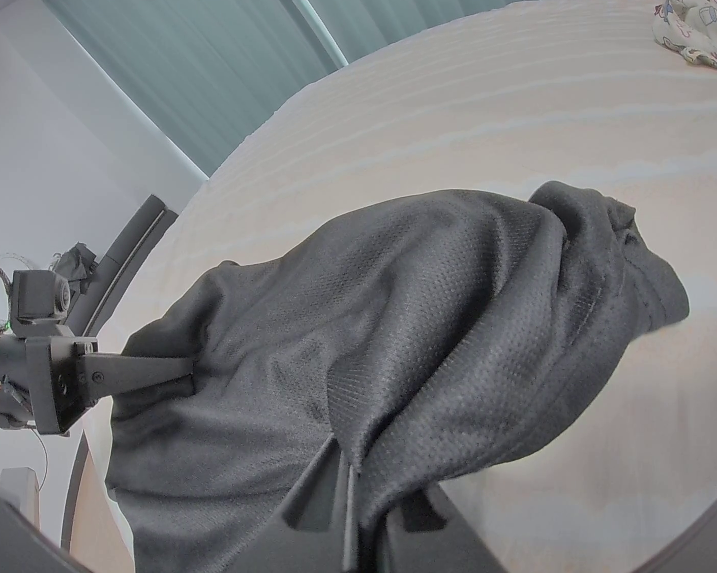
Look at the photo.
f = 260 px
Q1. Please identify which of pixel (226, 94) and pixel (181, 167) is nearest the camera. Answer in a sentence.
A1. That's pixel (226, 94).

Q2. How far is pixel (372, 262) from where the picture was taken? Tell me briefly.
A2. 14 cm or so.

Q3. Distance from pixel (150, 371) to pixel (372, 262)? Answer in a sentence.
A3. The distance is about 19 cm.

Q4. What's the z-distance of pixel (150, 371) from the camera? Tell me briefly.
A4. 17 cm from the camera.

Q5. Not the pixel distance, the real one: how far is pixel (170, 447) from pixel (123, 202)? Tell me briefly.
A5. 233 cm

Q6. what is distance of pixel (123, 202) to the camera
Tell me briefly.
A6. Depth: 157 cm.

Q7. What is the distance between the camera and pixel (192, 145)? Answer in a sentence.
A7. I'd say 178 cm.

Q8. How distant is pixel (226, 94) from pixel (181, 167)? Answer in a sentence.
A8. That's roughly 77 cm.

